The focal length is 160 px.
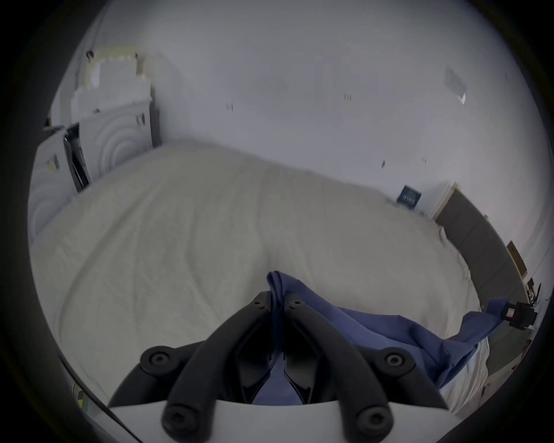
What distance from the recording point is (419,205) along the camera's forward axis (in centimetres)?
88.8

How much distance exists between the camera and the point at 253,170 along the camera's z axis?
749 mm

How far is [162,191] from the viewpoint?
0.487 meters

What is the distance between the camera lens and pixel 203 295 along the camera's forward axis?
0.289 metres

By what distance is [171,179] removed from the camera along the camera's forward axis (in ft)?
1.814

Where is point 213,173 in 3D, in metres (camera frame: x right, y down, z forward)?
(-0.276, -0.207, 0.647)

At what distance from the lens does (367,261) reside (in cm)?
44.6

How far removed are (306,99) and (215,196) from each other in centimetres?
69.7

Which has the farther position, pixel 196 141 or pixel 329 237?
pixel 196 141

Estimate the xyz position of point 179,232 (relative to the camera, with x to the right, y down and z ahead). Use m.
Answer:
(-0.261, 0.029, 0.384)

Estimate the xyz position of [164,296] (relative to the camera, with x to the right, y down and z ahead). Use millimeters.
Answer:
(-233, 153, 260)

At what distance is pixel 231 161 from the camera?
0.779 m

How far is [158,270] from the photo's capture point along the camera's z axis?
0.969 feet

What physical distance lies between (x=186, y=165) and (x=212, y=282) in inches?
23.57

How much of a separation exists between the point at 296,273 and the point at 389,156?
35.47 inches

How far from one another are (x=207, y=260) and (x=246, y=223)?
6.33 inches

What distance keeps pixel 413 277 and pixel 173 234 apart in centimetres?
76.1

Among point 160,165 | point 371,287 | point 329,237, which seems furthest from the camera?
point 160,165

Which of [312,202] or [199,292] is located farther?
[312,202]

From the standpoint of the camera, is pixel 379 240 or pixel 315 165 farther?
pixel 315 165

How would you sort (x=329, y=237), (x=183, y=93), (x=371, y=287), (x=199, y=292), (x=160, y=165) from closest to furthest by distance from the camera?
(x=199, y=292), (x=371, y=287), (x=329, y=237), (x=160, y=165), (x=183, y=93)

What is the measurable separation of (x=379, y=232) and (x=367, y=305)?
0.343 metres

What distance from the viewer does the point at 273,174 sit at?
0.754 m
